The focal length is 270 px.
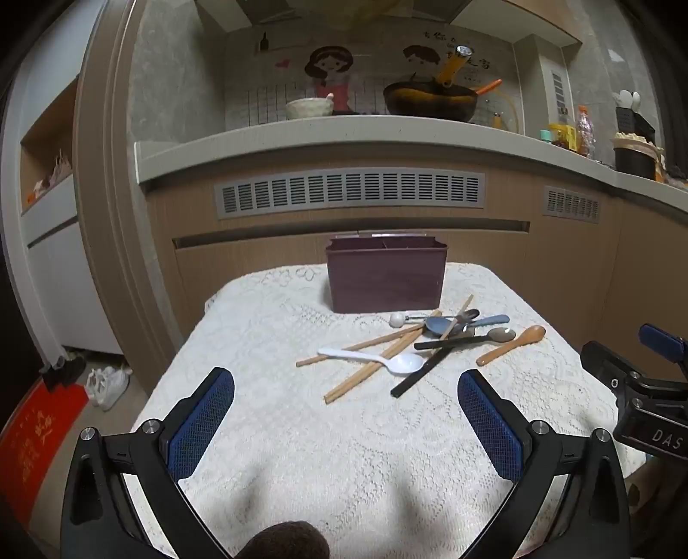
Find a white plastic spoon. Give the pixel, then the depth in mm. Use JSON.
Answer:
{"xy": [379, 359], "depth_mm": 306}

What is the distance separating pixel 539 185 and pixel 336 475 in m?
0.714

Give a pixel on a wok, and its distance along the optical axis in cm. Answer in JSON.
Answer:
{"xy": [430, 101], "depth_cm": 55.7}

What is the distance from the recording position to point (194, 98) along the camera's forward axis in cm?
59.8

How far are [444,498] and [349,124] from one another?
1.824ft

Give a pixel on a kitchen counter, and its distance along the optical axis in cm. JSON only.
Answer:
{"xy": [344, 133], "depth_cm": 43.6}

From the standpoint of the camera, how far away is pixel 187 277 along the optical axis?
0.575 m

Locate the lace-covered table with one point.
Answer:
[301, 452]

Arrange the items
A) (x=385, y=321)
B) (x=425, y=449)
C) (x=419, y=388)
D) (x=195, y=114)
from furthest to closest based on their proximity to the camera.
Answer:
(x=195, y=114) > (x=385, y=321) > (x=419, y=388) > (x=425, y=449)

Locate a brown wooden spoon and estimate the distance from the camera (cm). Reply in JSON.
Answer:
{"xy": [512, 344], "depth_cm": 30.8}

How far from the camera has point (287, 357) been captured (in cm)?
33.0

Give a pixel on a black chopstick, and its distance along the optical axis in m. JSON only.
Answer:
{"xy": [424, 370], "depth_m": 0.290}

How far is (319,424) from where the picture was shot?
0.233 m

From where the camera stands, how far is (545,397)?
22.0 centimetres

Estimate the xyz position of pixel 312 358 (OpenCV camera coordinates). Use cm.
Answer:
(-4.0, 8.5, 32.1)

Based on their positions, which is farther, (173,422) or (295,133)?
(295,133)

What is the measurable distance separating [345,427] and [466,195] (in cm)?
51.4

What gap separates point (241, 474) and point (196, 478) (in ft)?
0.151

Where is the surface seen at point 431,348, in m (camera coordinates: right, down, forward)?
(0.106, 0.070, 0.306)

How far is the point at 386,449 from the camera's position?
0.203m

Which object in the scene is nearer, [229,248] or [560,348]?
[560,348]

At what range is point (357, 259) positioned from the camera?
1.245 feet

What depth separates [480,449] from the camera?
18.6 cm
